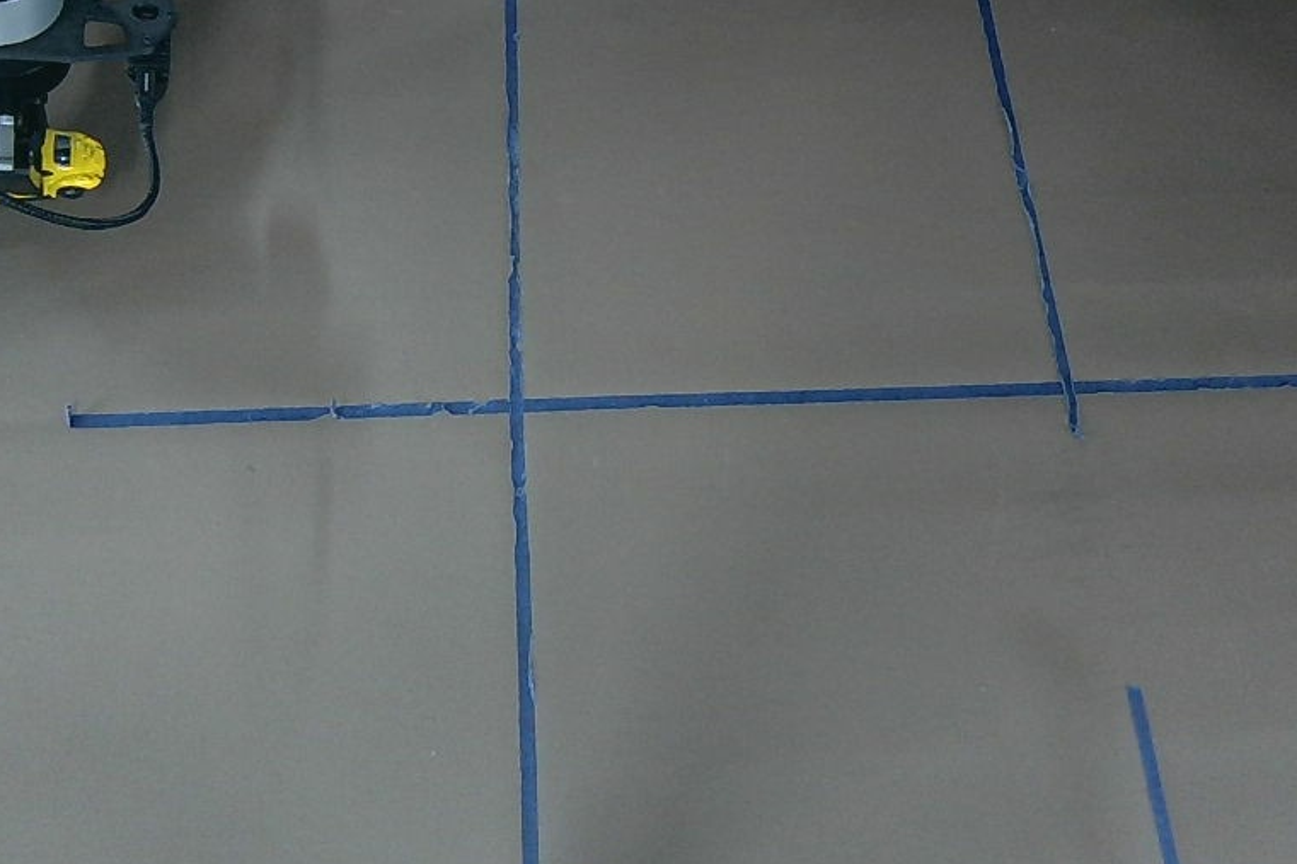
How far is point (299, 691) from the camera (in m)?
0.751
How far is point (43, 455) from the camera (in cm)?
80.9
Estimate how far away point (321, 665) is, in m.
0.758
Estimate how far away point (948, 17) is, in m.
0.986
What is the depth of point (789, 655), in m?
0.774
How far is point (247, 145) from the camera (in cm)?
91.4
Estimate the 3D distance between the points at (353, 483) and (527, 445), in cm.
12.2
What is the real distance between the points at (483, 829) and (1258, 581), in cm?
54.6
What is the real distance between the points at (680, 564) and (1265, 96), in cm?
62.5
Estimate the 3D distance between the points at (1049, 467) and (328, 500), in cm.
50.6
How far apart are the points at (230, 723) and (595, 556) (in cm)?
25.3
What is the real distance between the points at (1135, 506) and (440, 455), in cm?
48.6
